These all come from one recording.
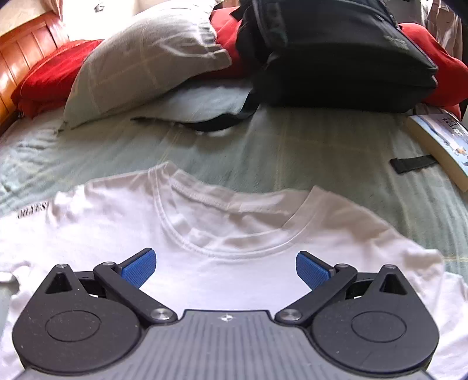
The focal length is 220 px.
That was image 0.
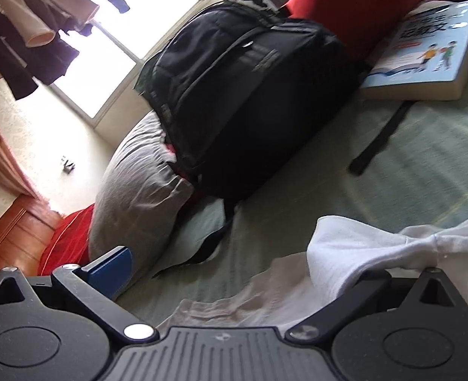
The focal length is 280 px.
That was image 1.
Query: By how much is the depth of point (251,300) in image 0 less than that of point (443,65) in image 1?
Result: 0.111 m
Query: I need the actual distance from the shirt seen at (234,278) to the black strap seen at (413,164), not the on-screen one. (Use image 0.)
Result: 0.300 m
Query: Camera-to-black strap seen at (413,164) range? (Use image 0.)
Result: 0.232 m
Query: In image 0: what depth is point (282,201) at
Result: 0.205 m
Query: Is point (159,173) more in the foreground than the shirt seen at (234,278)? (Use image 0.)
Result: nope
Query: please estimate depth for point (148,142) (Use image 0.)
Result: 0.310 m
